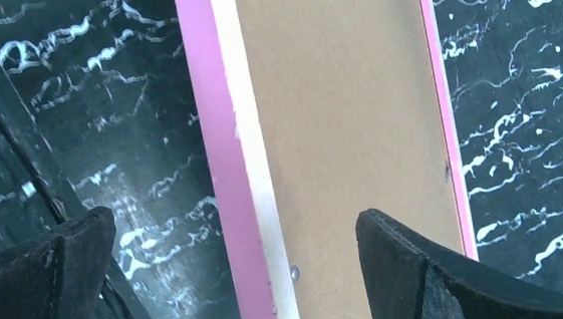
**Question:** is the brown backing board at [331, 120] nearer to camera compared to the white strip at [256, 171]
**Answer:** No

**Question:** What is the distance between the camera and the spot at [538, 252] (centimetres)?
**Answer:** Approximately 47.9 centimetres

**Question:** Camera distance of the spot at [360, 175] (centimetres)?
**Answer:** Approximately 27.5 centimetres

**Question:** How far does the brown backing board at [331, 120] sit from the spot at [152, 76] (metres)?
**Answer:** Approximately 0.221 metres

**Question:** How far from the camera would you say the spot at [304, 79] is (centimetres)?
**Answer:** Approximately 23.7 centimetres

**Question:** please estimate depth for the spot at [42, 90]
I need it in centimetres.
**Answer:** Approximately 38.9 centimetres

